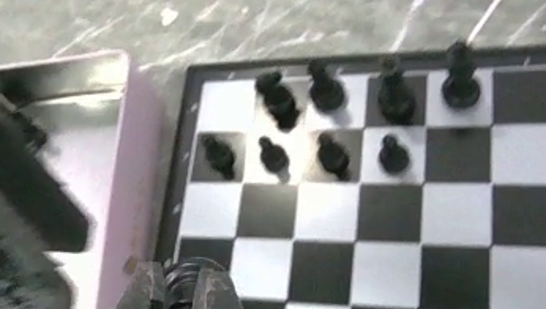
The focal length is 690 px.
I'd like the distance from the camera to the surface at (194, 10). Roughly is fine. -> Approximately 456 mm.
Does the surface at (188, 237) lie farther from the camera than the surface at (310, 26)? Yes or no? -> no
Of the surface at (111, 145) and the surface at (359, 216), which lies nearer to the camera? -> Looks like the surface at (359, 216).
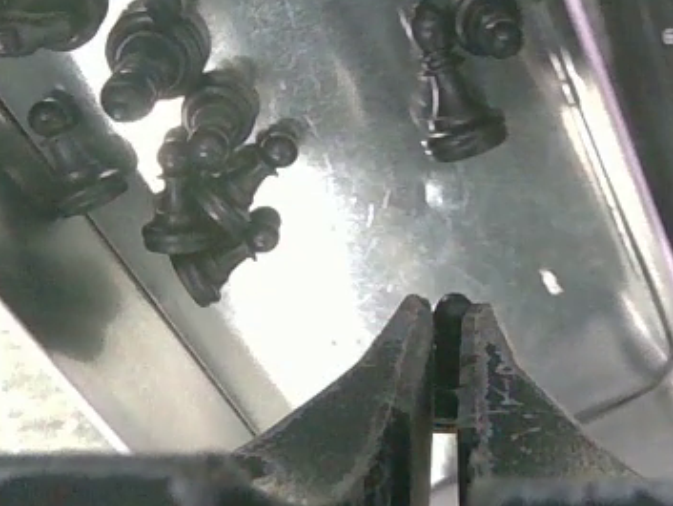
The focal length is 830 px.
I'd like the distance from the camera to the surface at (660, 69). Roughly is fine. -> Approximately 173 mm.
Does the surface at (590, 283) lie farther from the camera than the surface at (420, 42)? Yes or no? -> yes
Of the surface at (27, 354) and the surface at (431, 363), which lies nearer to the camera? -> Looks like the surface at (431, 363).
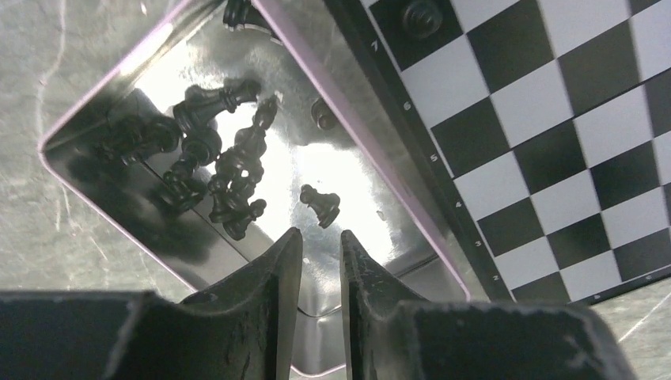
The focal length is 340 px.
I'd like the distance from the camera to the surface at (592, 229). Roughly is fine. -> Approximately 199 mm.
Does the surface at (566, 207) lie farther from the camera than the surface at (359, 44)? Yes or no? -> yes
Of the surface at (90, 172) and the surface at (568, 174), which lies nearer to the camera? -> Looks like the surface at (90, 172).
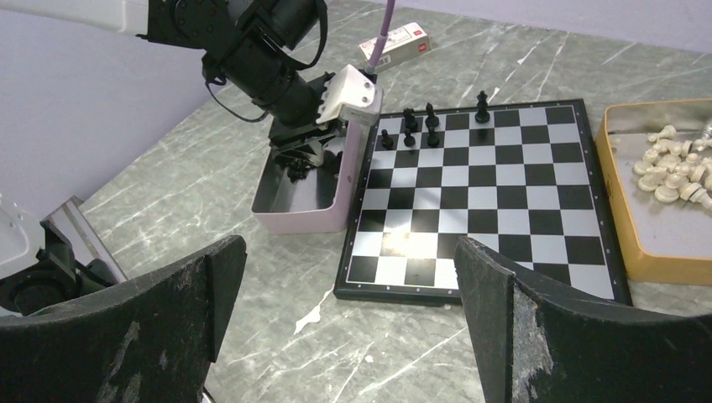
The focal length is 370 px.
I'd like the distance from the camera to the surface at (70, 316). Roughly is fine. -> Approximately 68 mm.
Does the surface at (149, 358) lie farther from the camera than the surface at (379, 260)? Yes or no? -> no
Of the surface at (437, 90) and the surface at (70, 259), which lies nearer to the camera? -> Looks like the surface at (70, 259).
